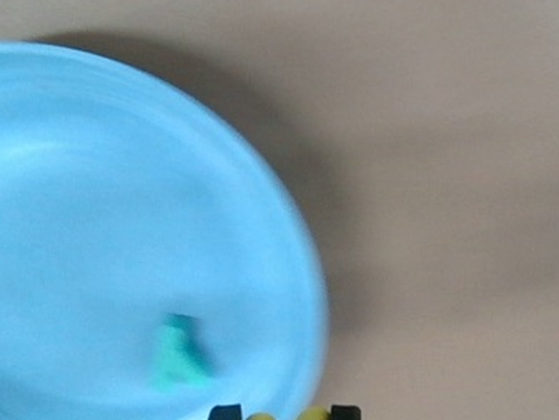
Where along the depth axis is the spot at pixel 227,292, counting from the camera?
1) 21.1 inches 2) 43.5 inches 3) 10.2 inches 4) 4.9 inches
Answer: 3
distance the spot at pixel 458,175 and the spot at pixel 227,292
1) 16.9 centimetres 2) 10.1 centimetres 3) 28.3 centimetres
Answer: 2
